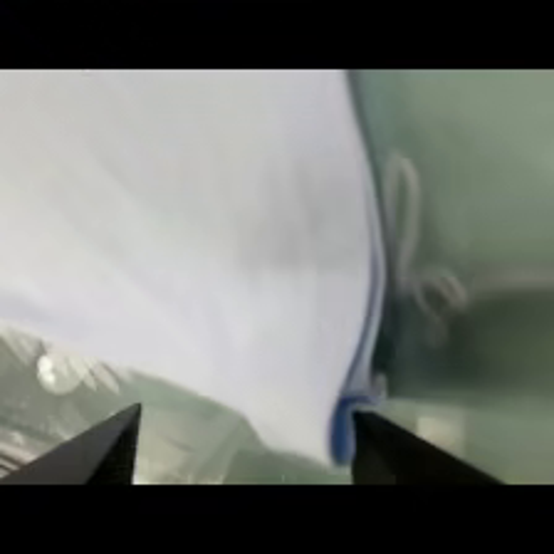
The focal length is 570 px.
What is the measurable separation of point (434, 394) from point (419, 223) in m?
0.06

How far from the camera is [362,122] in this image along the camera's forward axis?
0.12 metres

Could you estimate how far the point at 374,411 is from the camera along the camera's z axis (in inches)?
7.10

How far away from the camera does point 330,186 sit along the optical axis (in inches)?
5.26

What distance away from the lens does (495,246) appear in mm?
122

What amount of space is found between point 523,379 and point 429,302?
3.0cm

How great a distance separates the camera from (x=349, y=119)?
0.12 meters

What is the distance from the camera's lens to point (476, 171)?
114 millimetres

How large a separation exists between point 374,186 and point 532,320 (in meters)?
0.05

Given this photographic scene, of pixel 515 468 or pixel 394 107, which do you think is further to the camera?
pixel 515 468

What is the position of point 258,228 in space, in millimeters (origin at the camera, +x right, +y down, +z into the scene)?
(5, -22, 154)

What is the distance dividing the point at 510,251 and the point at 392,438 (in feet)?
0.21

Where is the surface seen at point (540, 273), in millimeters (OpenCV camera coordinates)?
(63, -7, 120)

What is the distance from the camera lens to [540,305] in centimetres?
12.5

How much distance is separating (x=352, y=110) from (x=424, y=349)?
0.221 ft

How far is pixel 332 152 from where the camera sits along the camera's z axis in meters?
0.13

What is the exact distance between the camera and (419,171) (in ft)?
0.39

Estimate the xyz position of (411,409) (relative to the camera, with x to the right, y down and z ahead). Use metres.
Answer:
(0.051, 0.030, 0.170)

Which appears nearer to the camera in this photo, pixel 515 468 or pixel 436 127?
pixel 436 127

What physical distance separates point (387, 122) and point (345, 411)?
102 millimetres
